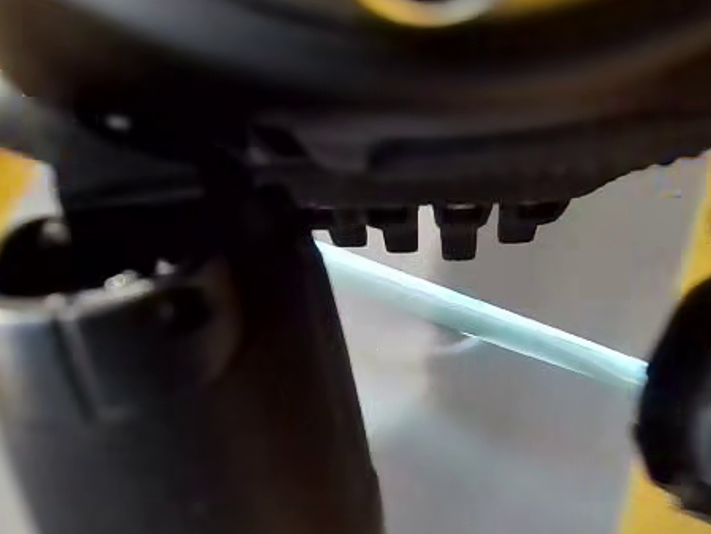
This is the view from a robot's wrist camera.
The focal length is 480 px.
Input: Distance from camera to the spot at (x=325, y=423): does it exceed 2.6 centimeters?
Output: Yes
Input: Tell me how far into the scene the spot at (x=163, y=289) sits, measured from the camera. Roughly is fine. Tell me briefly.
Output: 5 centimeters, roughly.
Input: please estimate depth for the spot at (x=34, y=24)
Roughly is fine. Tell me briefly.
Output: Estimated at 5 centimeters.
